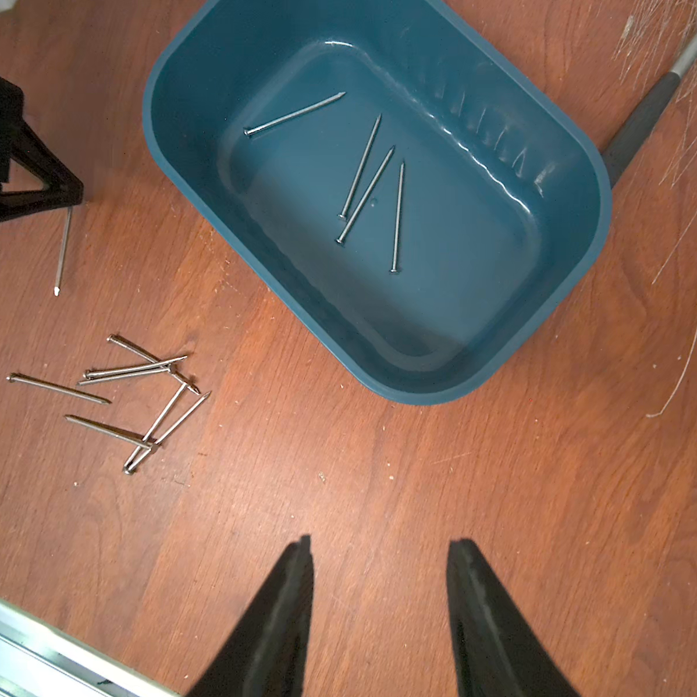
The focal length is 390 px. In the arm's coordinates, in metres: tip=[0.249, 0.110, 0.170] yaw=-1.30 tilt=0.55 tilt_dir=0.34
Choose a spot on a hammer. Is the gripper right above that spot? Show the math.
Hammer: pixel (636, 129)
Going straight down, the gripper lands at: (399, 452)
Offset right in the image ≈ 0.149 m
Offset up in the image ≈ 0.193 m
Image right, in the arm's axes = (cos(yaw), sin(yaw)) = (cos(-1.30), sin(-1.30)) = (0.267, -0.964)
Image up, in the arm's axes = (-sin(yaw), cos(yaw)) = (0.964, 0.267)
Move = offset right × image right + offset up × image up = 0.149 × (0.267, -0.964) + 0.193 × (0.964, 0.267) = (0.226, -0.092) m
Goal = tip + move = (0.249, 0.110) + (0.226, -0.092) = (0.475, 0.018) m
Length of the move = √(0.226² + (-0.092)²) = 0.244 m
Lined up (within 0.02 m)? 0.244 ≥ 0.02, so no
